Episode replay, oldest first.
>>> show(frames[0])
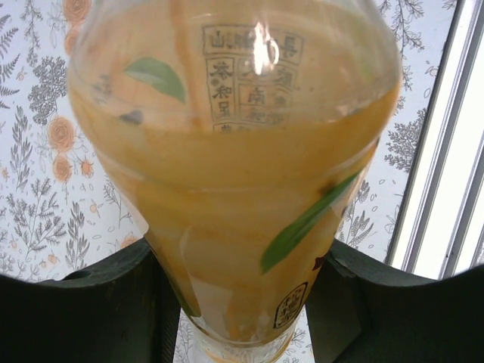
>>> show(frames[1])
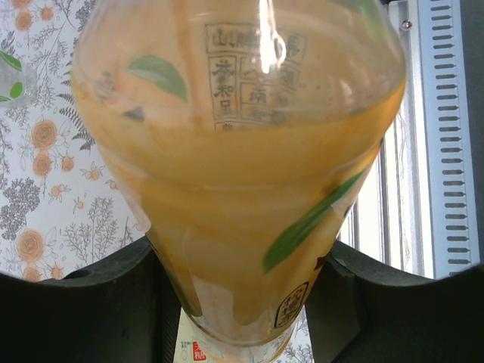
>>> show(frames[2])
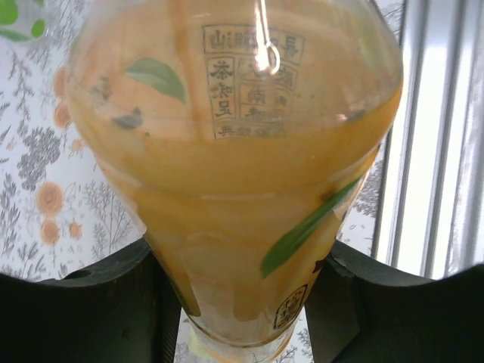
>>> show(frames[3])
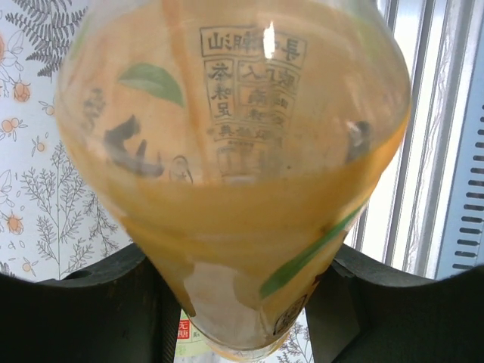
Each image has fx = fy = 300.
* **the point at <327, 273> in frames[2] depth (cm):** 8.7
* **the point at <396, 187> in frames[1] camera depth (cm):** 30.4
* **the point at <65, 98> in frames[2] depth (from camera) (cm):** 36.4
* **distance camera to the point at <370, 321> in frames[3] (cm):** 6.3
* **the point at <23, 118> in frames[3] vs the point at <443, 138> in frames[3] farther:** point at <23, 118> in frames[3]
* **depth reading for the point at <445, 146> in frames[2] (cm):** 26.7
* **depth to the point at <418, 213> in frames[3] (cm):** 27.0
